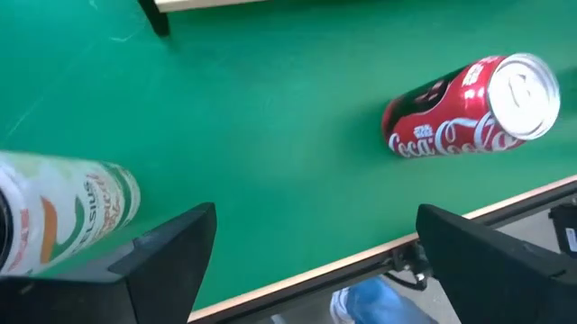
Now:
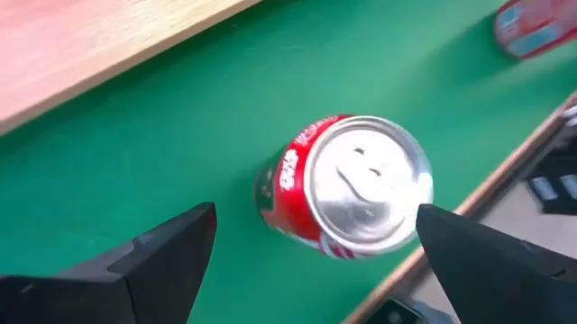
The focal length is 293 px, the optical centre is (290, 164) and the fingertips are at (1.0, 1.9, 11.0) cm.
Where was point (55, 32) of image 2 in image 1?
out of view
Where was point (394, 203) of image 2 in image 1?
[536, 112]
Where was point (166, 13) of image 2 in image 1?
out of view
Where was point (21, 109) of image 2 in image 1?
out of view
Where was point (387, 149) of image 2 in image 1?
[534, 81]
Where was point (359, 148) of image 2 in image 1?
[522, 75]
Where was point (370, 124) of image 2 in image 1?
[529, 62]
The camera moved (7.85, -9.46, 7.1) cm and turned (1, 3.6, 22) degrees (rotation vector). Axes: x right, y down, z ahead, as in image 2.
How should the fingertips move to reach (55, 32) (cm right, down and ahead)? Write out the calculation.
Same point in image 1: out of view, so can't triangulate
Estimated depth ≈ 16.7 cm
Right of the camera ≈ -13.6 cm
Down from the camera ≈ -7.6 cm
From the fingertips = (right, down, depth) − fingertips = (-13.6, -7.6, 16.7) − (1.0, 1.9, 11.0) = (-14.6, -9.5, 5.7) cm
Would closing now pinch that exact spot? no
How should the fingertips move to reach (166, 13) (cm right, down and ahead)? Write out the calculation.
Same point in image 1: out of view, so can't triangulate
Estimated depth ≈ 18.5 cm
Right of the camera ≈ -8.0 cm
Down from the camera ≈ -9.7 cm
From the fingertips = (right, down, depth) − fingertips = (-8.0, -9.7, 18.5) − (1.0, 1.9, 11.0) = (-9.0, -11.6, 7.5) cm
Would closing now pinch that exact spot? no
